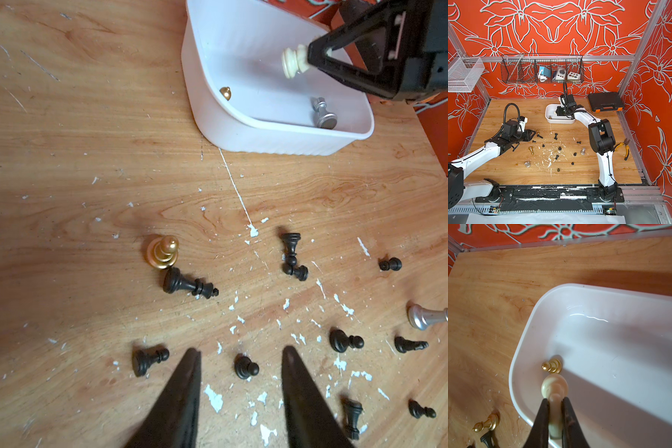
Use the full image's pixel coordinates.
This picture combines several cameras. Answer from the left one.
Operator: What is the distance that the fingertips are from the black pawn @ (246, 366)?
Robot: Around 4.9 inches
